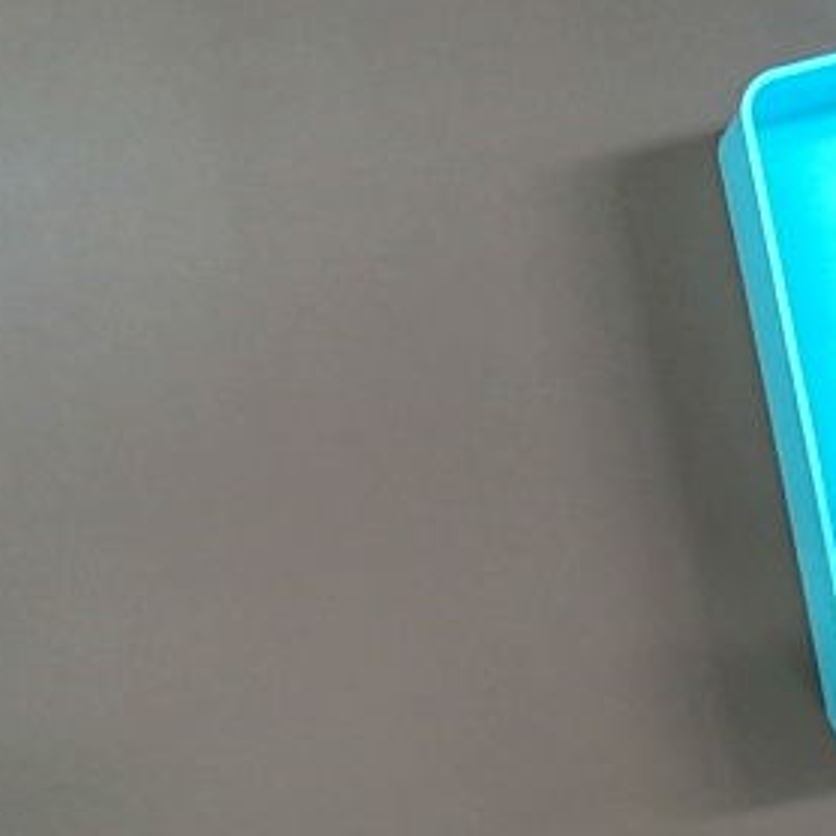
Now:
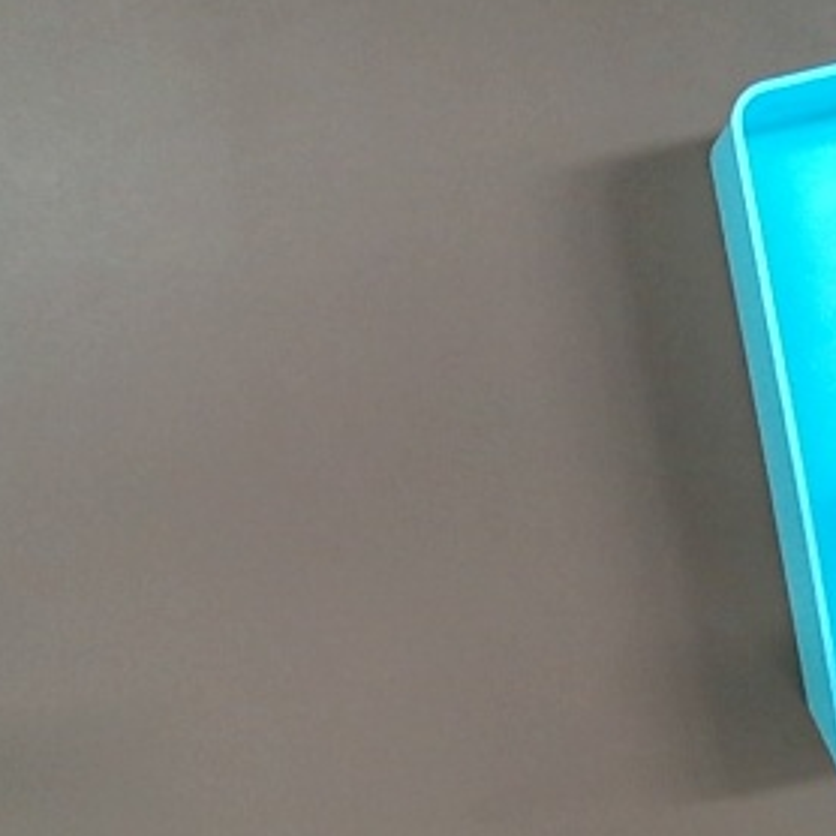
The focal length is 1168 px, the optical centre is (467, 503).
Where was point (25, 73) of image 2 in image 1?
[14, 75]
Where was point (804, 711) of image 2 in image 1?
[822, 720]
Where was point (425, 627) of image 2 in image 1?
[431, 637]
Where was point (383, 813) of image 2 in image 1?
[390, 829]
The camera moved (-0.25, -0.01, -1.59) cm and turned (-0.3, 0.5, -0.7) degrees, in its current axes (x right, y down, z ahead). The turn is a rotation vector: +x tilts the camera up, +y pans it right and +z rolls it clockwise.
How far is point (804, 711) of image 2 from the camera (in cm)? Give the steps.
Match in image 1: (822, 720)
Lens distortion: small
Corrected for the turn = (822, 720) rotated by (0.3, -0.5, 0.7) degrees = (808, 717)
Shift in y = 717 - 711 = 6 px, too small to triangulate
Depth: about 60.5 cm
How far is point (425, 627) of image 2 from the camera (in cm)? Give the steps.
Match in image 1: (431, 637)
Lens distortion: small
Corrected for the turn = (431, 637) rotated by (0.3, -0.5, 0.7) degrees = (419, 630)
Shift in x = 419 - 425 = -6 px, too small to triangulate
Depth: about 60.0 cm
